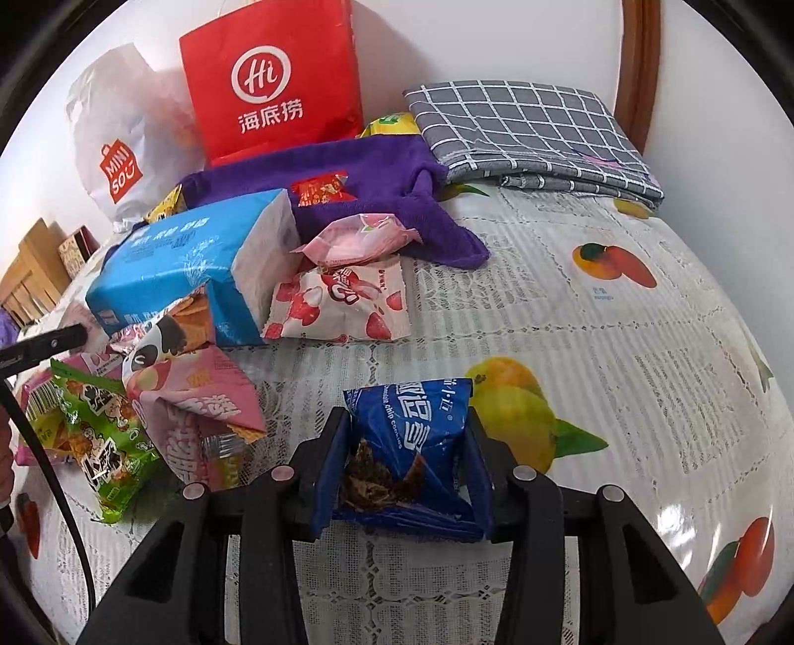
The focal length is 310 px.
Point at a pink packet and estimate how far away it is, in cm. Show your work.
Location: (362, 238)
Opposite edges: (307, 257), (401, 223)
Apparent size = √((401 - 307)² + (257 - 223)²) = 100 px
True size ≈ 5.8 cm
Distance = focal length · true size / apparent size = 310 · 5.8 / 100 = 18.0 cm
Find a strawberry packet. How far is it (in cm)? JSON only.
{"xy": [360, 303], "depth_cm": 14.6}
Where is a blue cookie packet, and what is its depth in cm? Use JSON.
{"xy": [406, 433], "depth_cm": 9.9}
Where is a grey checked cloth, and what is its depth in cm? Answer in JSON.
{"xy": [525, 135], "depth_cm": 30.2}
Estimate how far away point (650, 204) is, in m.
0.29
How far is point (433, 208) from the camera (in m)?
0.18
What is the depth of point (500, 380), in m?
0.14
